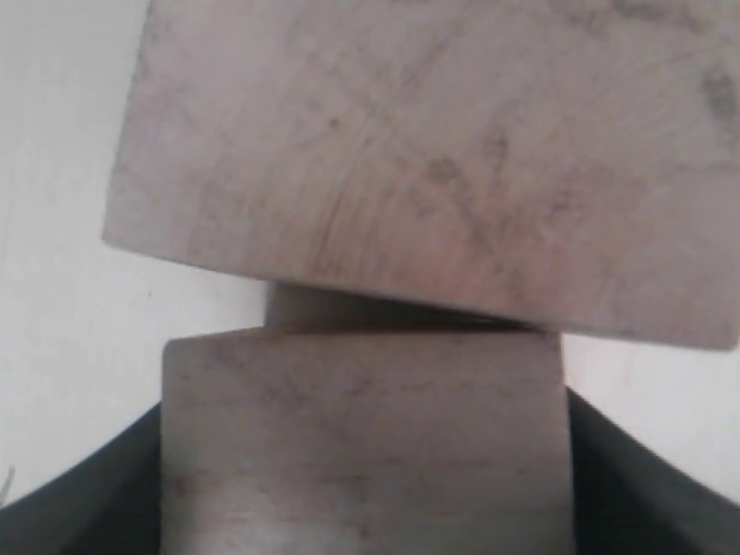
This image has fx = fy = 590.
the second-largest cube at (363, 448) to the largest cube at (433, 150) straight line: 4.0 cm
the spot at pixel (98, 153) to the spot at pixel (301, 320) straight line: 6.6 cm
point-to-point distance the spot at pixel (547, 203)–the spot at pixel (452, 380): 2.7 cm
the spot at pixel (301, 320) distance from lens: 14.6 cm
